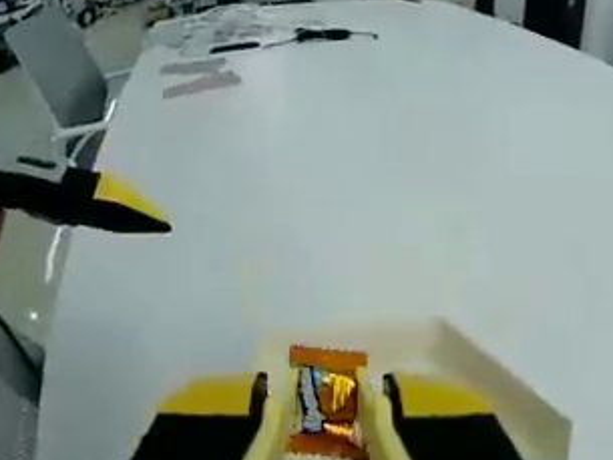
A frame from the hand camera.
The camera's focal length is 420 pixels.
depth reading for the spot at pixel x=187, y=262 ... 0.367 m
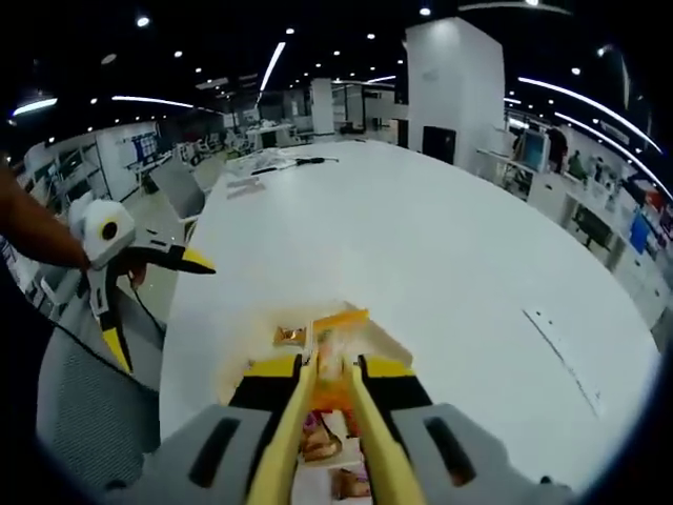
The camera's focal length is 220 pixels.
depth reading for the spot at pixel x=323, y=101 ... 5.243 m
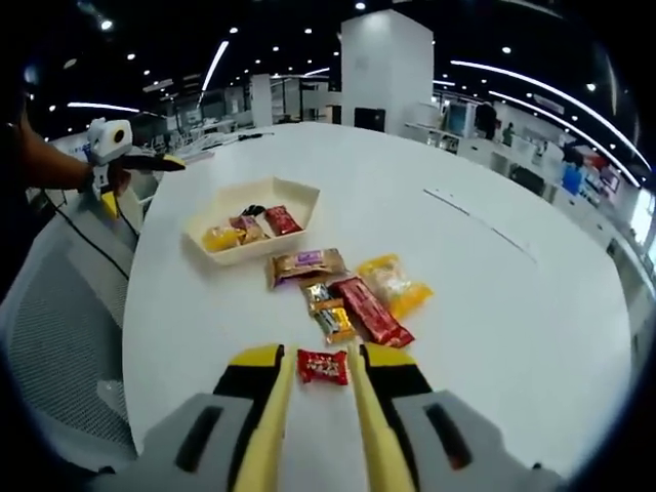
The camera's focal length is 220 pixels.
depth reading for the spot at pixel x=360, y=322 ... 0.180 m
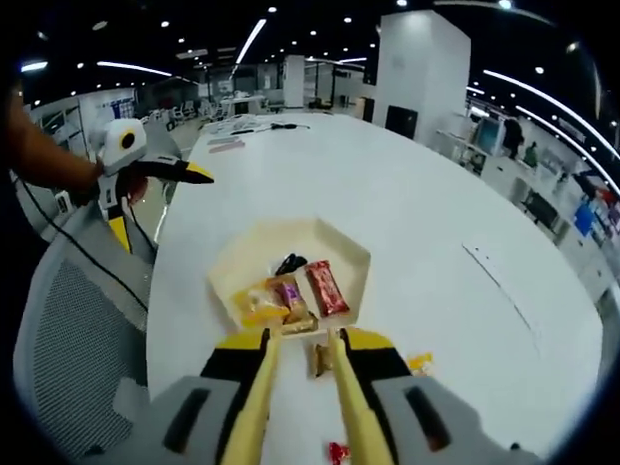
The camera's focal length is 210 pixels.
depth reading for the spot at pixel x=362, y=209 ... 0.436 m
